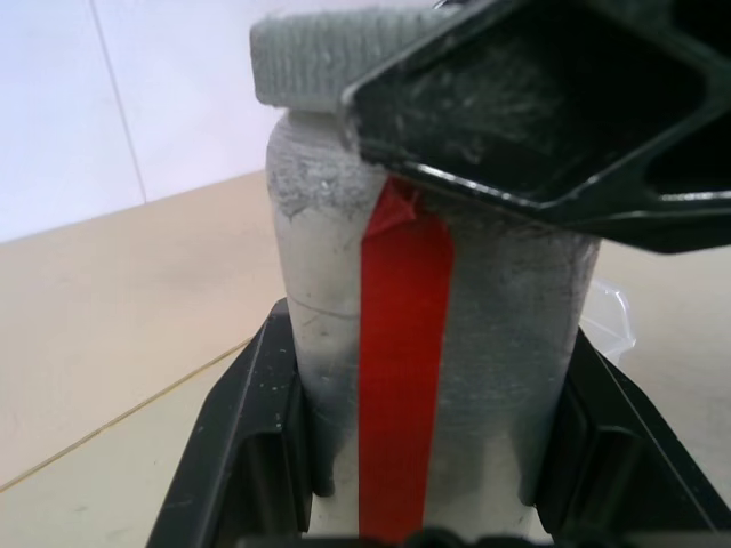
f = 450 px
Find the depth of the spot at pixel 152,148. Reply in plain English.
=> It's roughly 610 mm from the lens.
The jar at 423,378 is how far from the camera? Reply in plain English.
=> I'd say 56 mm.
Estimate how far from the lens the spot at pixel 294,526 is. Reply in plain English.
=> 65 mm or so.
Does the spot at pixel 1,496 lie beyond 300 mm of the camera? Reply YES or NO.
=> NO
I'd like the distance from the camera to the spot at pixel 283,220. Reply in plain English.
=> 58 mm, roughly.
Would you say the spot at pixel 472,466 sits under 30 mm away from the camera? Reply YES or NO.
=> NO
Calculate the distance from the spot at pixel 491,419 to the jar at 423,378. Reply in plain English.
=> Straight line: 12 mm.
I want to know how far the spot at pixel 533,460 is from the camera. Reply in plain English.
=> The spot at pixel 533,460 sits about 67 mm away.
